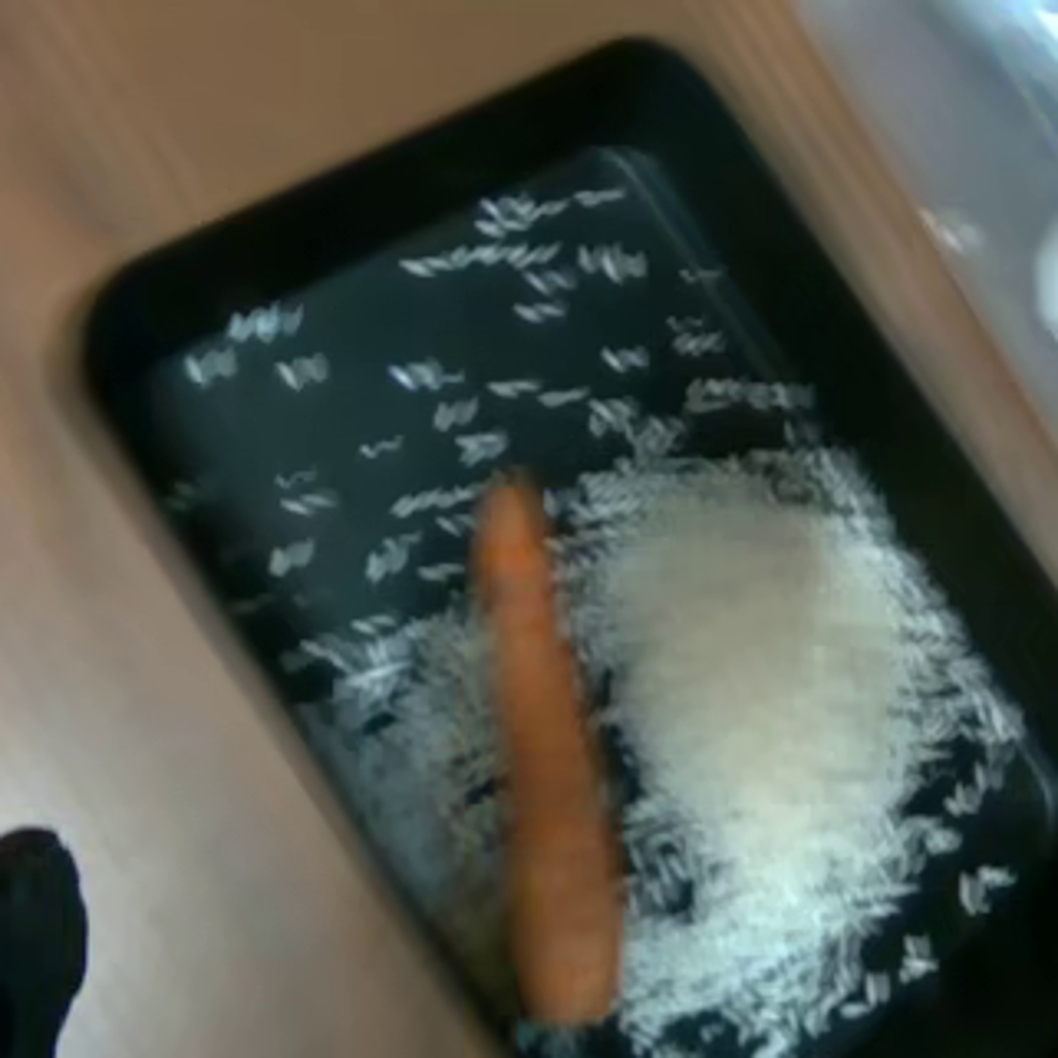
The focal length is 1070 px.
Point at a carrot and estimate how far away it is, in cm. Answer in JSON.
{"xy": [565, 858], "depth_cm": 24.4}
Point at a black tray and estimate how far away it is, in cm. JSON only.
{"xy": [245, 407], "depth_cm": 26.9}
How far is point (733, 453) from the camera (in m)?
0.304
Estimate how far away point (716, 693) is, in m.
0.286
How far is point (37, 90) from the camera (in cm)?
27.1
